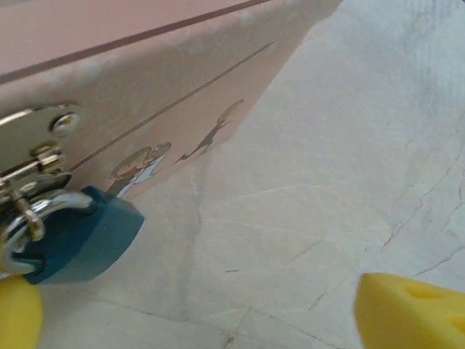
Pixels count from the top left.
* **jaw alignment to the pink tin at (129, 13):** Left 1.2 cm, up 6.3 cm.
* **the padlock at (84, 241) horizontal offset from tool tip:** Left 2.5 cm.
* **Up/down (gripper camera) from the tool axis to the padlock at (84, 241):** Up.
